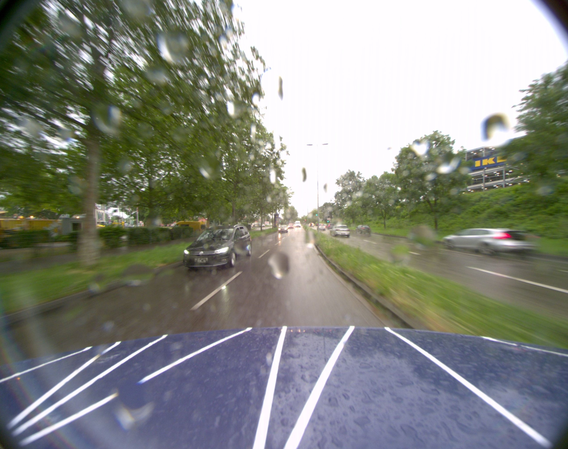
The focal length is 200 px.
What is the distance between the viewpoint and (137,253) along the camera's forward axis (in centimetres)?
1243

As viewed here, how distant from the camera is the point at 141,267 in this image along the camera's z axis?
802cm

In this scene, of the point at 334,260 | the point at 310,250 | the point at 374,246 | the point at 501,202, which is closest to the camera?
the point at 334,260

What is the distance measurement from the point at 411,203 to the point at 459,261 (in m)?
17.0

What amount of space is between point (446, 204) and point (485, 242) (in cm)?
1313

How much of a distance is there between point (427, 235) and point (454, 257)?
1605 centimetres

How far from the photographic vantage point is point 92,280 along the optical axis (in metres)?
6.17

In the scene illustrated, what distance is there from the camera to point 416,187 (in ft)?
74.5

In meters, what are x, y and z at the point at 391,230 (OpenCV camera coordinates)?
(18.71, 0.61, 35.03)

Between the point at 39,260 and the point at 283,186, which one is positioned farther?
the point at 283,186

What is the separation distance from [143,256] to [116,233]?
22.2ft

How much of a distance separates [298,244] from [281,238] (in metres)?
6.16

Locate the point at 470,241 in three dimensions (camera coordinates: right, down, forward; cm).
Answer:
(1052, 85, 1130)

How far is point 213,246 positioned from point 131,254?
8270 millimetres

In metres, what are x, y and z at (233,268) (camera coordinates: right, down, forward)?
(-1.99, 1.59, 7.60)

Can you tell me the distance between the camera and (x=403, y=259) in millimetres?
9243

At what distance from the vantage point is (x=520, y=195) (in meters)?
24.0

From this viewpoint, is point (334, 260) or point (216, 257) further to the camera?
point (334, 260)

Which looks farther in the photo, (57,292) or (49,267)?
(49,267)

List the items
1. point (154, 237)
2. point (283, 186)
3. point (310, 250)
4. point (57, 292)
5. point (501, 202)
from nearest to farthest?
point (57, 292) < point (310, 250) < point (154, 237) < point (501, 202) < point (283, 186)

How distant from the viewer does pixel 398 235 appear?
26.0 m

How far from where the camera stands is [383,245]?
15.8 m

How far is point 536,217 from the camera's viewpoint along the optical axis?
1852 centimetres
